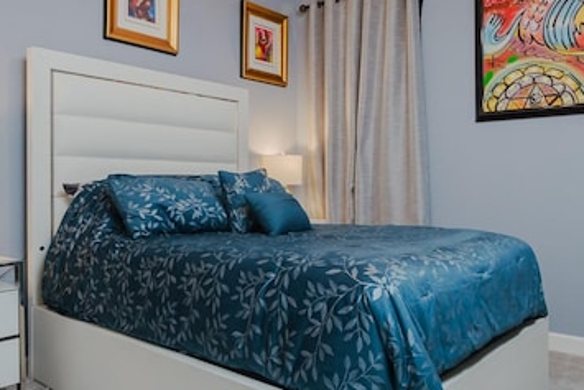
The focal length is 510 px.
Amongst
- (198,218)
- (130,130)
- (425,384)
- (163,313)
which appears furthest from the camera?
(130,130)

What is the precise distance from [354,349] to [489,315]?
0.75 metres

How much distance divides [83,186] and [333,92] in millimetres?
2215

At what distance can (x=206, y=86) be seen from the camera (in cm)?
341

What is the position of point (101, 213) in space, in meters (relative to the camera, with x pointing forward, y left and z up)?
(2.36, 0.90, -0.08)

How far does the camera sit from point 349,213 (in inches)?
157

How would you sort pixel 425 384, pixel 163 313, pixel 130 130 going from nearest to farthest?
pixel 425 384
pixel 163 313
pixel 130 130

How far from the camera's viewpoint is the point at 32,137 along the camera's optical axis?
249 cm

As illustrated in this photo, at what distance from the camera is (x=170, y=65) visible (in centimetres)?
333

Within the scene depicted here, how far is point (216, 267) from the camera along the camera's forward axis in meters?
1.73

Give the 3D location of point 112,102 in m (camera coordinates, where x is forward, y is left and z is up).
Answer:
(2.83, 1.02, 0.52)

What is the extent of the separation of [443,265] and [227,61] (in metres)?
2.57

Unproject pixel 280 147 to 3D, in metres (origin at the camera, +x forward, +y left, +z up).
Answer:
(4.24, 0.11, 0.40)

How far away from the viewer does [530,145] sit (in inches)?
129

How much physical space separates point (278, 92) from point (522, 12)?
1855 mm

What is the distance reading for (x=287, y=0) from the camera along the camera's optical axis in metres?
4.27

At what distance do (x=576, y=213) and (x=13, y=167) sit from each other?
10.3 ft

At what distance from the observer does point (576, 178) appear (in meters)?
3.14

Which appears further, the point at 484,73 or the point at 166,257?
the point at 484,73

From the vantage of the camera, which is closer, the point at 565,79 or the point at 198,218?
the point at 198,218

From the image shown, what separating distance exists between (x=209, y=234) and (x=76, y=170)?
2.92 ft

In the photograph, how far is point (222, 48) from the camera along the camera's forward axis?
3729 mm
